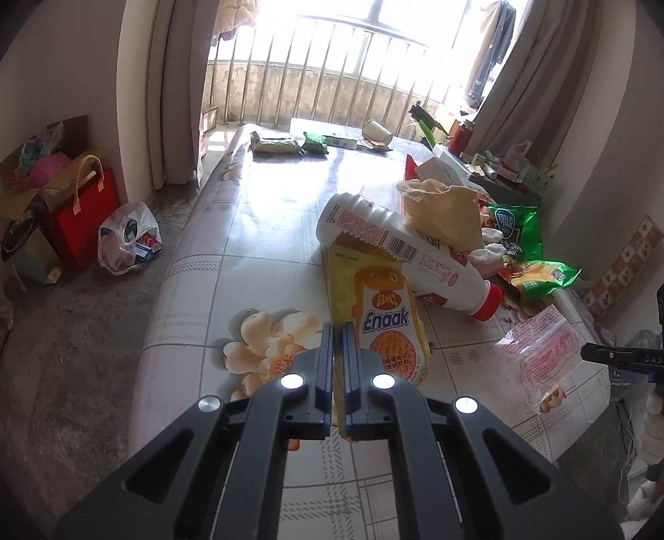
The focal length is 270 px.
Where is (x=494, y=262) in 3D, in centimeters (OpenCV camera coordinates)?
(20.2, -0.9, 28.8)

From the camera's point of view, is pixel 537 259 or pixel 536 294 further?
pixel 537 259

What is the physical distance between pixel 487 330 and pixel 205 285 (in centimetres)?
28.4

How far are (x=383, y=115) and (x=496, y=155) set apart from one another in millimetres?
1157

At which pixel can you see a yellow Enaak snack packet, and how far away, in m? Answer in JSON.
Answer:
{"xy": [383, 312], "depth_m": 0.142}

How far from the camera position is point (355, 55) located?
5.118 feet

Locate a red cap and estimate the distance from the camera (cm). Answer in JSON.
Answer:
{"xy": [487, 303], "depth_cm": 22.3}

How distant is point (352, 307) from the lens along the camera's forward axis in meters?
0.134

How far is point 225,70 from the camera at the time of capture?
61.83 inches

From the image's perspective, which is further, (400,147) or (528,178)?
(528,178)

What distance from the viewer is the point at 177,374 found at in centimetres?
15.3

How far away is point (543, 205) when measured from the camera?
1119 millimetres

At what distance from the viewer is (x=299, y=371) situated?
89 mm

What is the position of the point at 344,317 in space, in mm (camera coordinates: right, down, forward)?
(6, 23, 129)

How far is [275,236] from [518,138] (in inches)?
57.03

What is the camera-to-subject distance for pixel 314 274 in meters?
0.253

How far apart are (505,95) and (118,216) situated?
181.2cm

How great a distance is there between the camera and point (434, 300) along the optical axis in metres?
0.241

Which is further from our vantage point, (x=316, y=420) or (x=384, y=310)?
(x=384, y=310)
